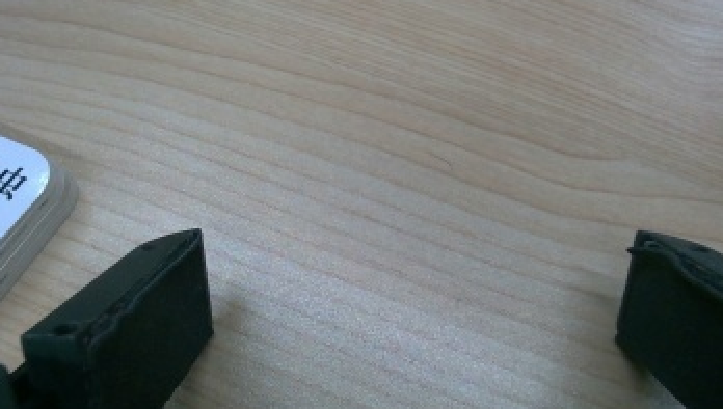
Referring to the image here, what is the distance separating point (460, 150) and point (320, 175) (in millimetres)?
37

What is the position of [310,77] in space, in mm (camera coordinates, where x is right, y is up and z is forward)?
(-15, 37, 132)

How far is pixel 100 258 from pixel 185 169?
0.029 m

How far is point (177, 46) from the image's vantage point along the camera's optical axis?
0.140 metres

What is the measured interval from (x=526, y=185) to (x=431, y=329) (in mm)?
45

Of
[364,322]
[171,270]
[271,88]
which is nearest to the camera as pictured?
[171,270]

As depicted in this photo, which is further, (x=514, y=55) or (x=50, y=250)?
(x=514, y=55)

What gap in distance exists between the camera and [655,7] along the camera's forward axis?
0.143 metres

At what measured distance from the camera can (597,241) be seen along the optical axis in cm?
10.5

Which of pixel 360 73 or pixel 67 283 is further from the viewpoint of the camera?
pixel 360 73

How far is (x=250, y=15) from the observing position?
0.479 feet

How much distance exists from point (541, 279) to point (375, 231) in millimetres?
40

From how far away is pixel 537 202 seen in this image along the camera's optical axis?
0.111m

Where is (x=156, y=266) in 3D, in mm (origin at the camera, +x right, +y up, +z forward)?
(-32, -10, 70)

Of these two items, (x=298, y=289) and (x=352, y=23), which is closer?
(x=298, y=289)

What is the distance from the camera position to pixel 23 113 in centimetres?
12.9

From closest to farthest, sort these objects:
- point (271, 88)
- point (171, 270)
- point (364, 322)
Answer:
point (171, 270), point (364, 322), point (271, 88)

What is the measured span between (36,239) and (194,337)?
0.056 meters

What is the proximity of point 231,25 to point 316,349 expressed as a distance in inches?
4.11

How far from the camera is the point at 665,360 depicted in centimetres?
7.2

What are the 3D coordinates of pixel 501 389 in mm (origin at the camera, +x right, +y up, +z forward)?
(29, -38, 90)

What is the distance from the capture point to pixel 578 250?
0.104m

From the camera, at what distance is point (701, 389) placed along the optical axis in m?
0.065
